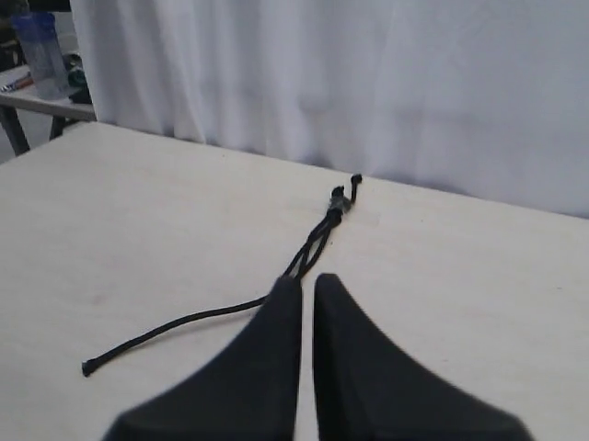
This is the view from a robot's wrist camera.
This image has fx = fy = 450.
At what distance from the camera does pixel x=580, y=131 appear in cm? 58.9 cm
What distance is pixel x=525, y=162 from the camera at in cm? 64.0 cm
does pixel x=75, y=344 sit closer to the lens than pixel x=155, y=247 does yep
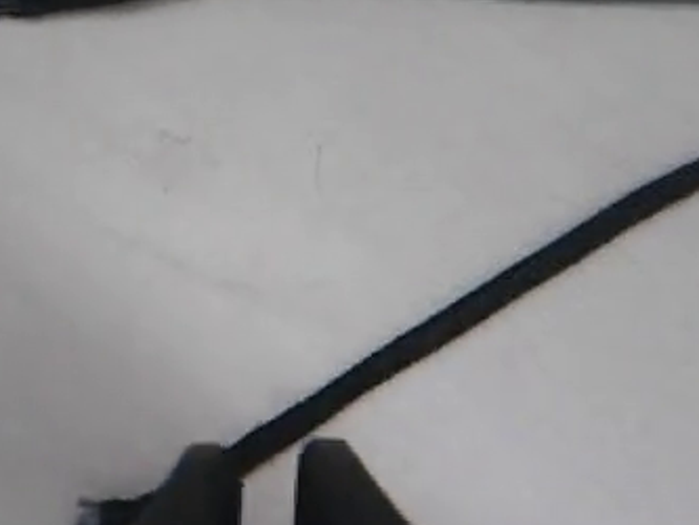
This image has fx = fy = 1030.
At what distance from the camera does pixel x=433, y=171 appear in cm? 23.5 cm
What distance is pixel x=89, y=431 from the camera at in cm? 22.1 cm
